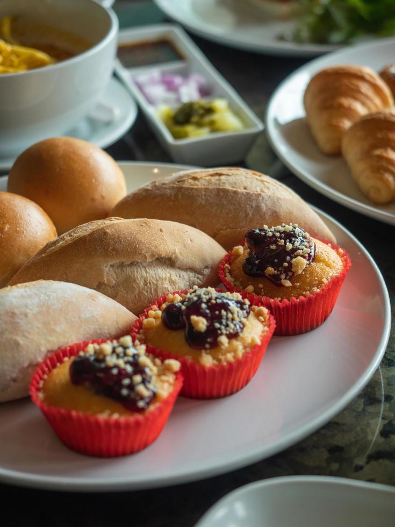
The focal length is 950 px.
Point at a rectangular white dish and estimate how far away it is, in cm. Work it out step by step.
Position in the image: (217, 86)
Edge pixels: (136, 28), (236, 161)
Size in the image = sqrt((236 - 136)^2 + (161 - 28)^2) = 166 px
Actual size ≈ 12.1 cm
Distance = focal length * actual size / size in the image = 950 * 12.1 / 166 = 69.2 cm
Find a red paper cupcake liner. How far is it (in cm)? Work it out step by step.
Position in the image: (98, 426)
Edge pixels: (29, 390), (156, 436)
Size in the image = sqrt((156 - 29)^2 + (436 - 390)^2) = 135 px
Actual size ≈ 5.7 cm
Distance = focal length * actual size / size in the image = 950 * 5.7 / 135 = 40.1 cm
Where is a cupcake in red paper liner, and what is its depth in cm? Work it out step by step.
Position in the image: (106, 395)
Edge pixels: (30, 393), (176, 397)
Size in the image = sqrt((176 - 30)^2 + (397 - 393)^2) = 146 px
Actual size ≈ 6.3 cm
Distance = focal length * actual size / size in the image = 950 * 6.3 / 146 = 41.0 cm
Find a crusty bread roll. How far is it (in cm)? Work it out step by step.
Position in the image: (223, 203)
Edge pixels: (121, 200), (318, 216)
Size in the image = sqrt((318 - 121)^2 + (216 - 200)^2) = 198 px
Actual size ≈ 10.8 cm
Distance = focal length * actual size / size in the image = 950 * 10.8 / 198 = 51.8 cm
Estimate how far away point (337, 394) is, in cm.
43.0
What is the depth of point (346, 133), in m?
0.640
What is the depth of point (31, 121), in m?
0.617
